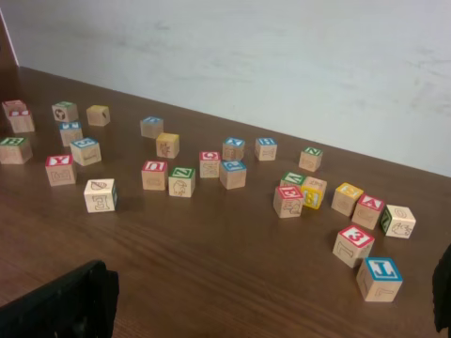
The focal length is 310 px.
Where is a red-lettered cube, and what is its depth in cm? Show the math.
Position in the image: (288, 197)
Edges: (288, 186), (288, 217)
Size in the image = 217 − 186 = 31 px
Real size ≈ 4.1 cm
Depth = focal length × real size ÷ size in the image = 310 × 4.1 ÷ 31 = 41.0 cm
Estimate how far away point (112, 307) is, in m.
0.092
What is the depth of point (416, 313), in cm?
29.5
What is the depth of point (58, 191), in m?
0.399
